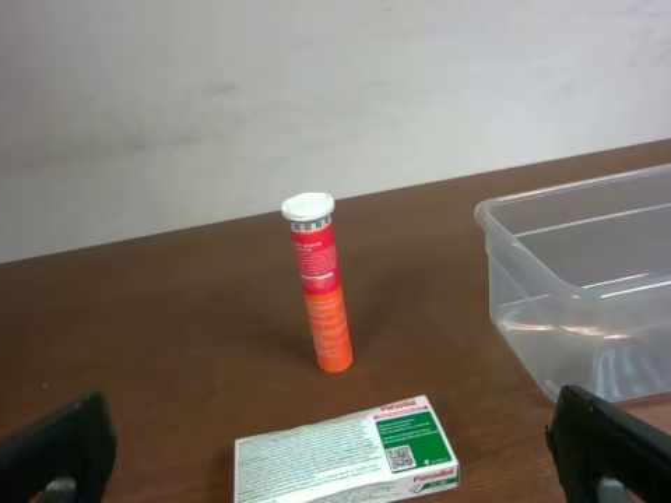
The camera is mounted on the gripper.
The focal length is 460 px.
Which object lies further away from the lens, the pale wall located at column 306, row 97 or the surface at column 462, row 341? the pale wall located at column 306, row 97
Point to the white cap. column 308, row 206
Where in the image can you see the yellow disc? I can't tell, because I don't see any yellow disc.
How far back from the lens is the white-and-green box located at column 347, row 452? 25.2 centimeters
Give me the range from the camera to the surface at column 593, row 387. 27.3 centimeters
